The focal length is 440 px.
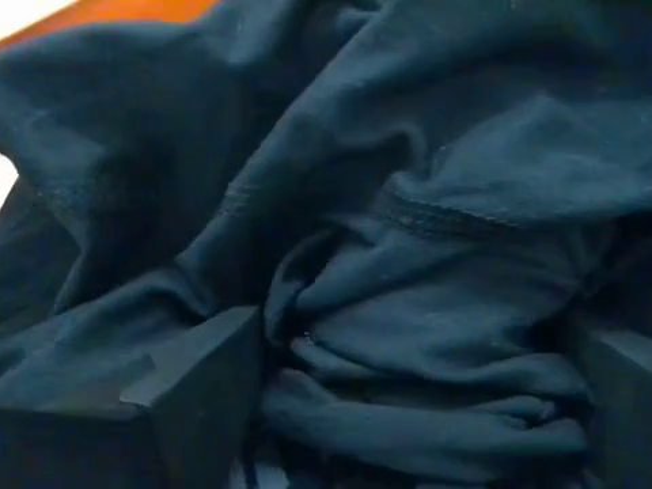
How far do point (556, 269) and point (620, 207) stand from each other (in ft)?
0.054

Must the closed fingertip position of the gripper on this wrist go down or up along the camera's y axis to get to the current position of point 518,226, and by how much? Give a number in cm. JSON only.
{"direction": "up", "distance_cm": 2.3}

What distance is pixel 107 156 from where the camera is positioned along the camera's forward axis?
0.096 m

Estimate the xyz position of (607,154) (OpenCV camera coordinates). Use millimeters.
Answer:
(52, -17, 77)

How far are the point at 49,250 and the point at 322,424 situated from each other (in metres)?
0.090

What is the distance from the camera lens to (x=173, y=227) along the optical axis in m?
0.107

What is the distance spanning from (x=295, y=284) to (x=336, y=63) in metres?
0.045

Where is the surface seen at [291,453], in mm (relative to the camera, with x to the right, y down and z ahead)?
(-7, 43, 90)

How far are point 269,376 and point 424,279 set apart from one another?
0.040 metres

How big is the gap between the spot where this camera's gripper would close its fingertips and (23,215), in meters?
0.107

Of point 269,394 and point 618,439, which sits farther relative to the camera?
point 269,394

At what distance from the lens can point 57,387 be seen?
0.091 m

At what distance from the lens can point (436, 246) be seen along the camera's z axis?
0.271ft

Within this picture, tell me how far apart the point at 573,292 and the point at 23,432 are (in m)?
0.091

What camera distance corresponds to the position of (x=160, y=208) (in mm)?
105

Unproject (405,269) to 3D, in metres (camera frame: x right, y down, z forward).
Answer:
(0.016, 0.005, 0.084)

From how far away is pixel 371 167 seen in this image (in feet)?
0.287

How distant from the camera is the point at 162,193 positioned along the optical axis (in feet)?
0.339

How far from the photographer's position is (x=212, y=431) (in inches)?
3.10

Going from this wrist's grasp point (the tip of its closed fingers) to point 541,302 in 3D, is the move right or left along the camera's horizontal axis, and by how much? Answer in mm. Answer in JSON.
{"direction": "right", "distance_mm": 24}

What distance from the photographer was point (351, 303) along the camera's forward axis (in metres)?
0.090

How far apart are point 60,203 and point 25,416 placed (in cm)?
6.5

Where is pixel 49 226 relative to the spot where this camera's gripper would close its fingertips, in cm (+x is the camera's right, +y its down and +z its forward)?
(-9.3, -2.5, 1.6)
